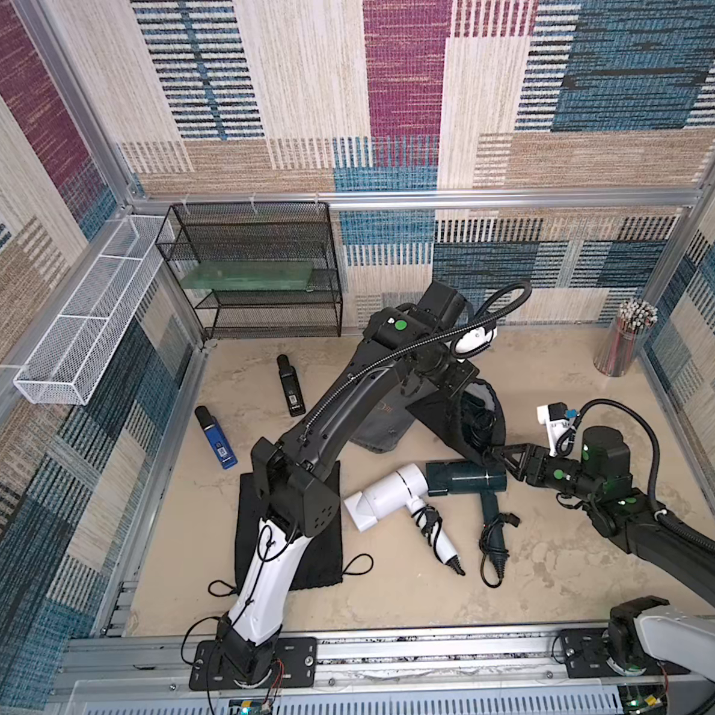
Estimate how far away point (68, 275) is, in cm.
78.5
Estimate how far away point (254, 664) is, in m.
0.651
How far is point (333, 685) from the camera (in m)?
0.735
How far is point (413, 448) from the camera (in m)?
1.006
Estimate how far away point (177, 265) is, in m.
1.095
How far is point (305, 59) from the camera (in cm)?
76.4
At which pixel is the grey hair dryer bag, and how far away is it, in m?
(380, 429), 1.028 m
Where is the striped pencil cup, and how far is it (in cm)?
(616, 356), 108.0 cm
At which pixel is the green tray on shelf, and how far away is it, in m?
(254, 275), 1.085 m
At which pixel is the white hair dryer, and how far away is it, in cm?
(385, 492), 89.1 cm
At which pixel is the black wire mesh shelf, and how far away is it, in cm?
(245, 269), 108.9 cm
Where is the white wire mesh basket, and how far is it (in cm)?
(67, 361), 72.0 cm
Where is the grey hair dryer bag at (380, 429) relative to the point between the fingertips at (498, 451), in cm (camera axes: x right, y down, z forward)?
-22.6, -2.0, 18.4
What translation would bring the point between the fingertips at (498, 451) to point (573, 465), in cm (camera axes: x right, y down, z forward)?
9.9, 0.4, -10.3
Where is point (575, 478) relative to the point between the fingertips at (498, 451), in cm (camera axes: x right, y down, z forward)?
9.7, 2.4, -11.6
